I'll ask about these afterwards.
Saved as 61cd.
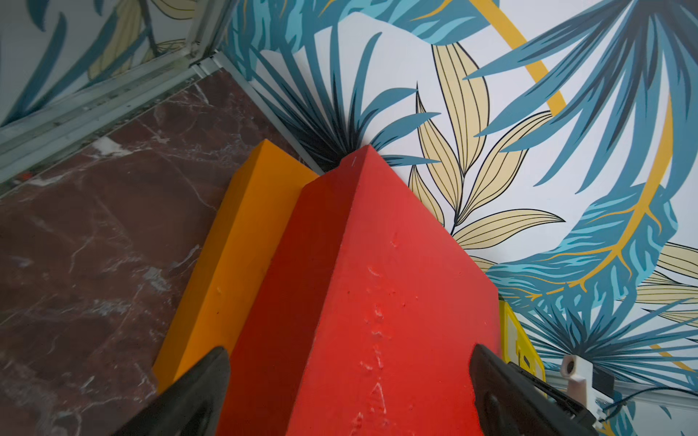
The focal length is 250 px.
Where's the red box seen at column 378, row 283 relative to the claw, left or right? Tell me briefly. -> right
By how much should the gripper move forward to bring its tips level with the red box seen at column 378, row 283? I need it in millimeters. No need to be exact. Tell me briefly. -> 102 mm in the pointing direction.
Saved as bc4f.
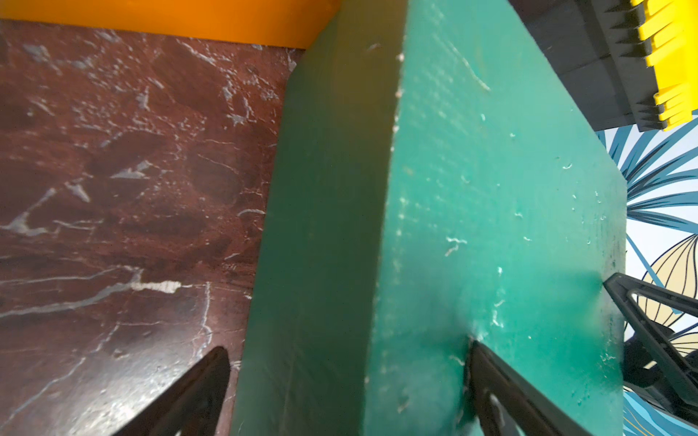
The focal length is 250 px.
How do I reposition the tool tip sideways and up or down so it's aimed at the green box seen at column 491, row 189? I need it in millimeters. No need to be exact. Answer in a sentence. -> Slide 59 mm right and 52 mm up.
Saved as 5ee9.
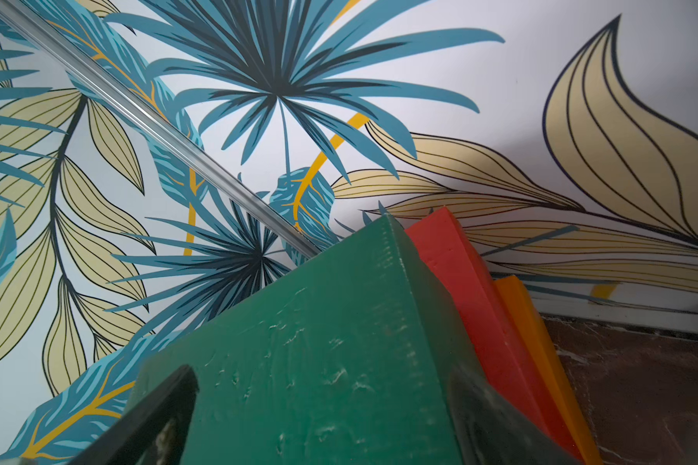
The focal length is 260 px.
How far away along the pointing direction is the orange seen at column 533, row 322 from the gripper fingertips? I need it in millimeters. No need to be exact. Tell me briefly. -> 158 mm more.
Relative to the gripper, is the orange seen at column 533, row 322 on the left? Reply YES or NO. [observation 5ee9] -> NO
